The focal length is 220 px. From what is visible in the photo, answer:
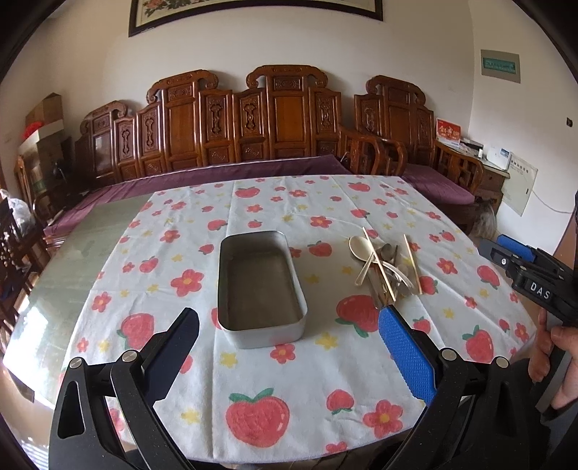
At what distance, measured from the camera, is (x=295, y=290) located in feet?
1.198

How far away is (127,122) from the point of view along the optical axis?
3.537ft

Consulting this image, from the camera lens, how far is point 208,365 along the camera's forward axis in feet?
0.877

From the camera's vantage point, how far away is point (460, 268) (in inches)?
16.15

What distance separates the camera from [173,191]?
725mm

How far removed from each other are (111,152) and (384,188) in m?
1.780

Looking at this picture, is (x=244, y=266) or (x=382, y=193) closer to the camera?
(x=244, y=266)

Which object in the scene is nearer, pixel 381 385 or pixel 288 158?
pixel 381 385

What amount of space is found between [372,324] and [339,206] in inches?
14.98

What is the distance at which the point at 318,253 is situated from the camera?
1.496 feet

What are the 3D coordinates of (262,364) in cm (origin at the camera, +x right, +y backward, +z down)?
(-3.6, -27.4, 16.3)

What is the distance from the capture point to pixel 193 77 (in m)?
1.019

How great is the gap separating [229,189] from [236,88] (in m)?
0.936

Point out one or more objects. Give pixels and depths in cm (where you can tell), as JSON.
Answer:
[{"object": "glass-topped table", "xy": [72, 260]}, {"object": "empty metal box", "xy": [260, 289], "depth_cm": 38.1}, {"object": "strawberry-print tablecloth", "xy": [253, 398], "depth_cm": 23.4}]

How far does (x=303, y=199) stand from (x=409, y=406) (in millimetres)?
578

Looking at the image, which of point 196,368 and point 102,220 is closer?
point 196,368

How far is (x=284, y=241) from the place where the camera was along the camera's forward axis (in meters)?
0.415

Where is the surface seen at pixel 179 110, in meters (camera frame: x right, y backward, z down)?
(-0.710, -1.125, -0.881)
